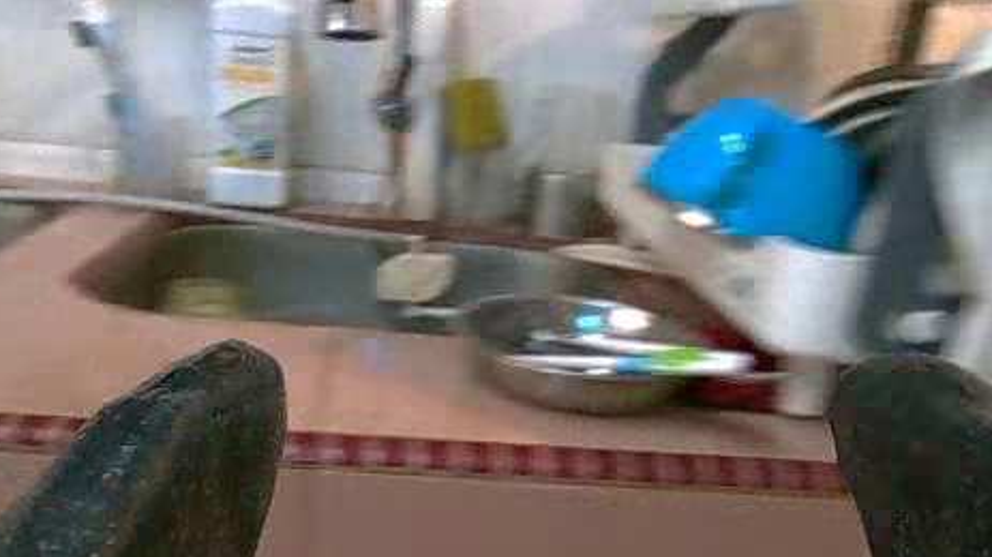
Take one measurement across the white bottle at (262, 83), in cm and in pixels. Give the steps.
Actual span ≈ 7.0 cm
Edges: (213, 82), (290, 84)
Span in the image = √((290 - 213)² + (84 - 82)²) = 77 px
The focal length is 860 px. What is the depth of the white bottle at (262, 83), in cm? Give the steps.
Depth = focal length × actual span / span in the image = 860 × 7.0 / 77 = 78.2 cm
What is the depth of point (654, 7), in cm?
73.0
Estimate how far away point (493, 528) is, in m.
0.39
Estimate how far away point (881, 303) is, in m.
0.41
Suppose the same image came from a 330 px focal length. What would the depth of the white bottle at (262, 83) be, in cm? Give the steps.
Depth = focal length × actual span / span in the image = 330 × 7.0 / 77 = 30.0 cm
